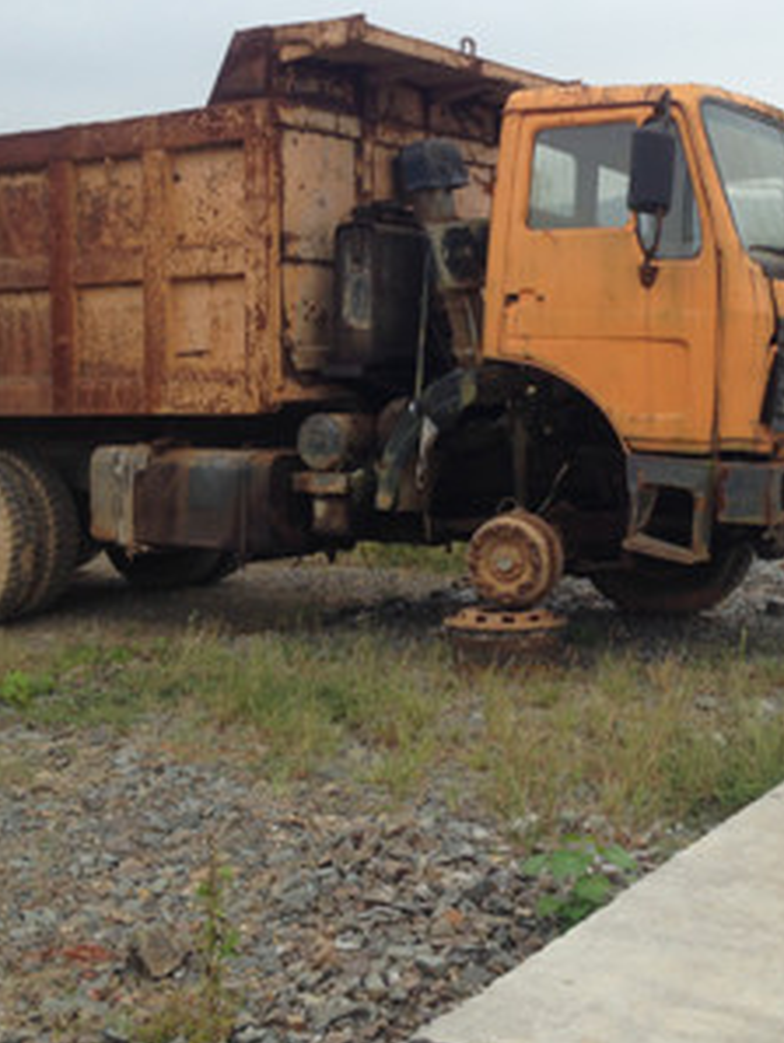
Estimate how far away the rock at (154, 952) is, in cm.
356.6
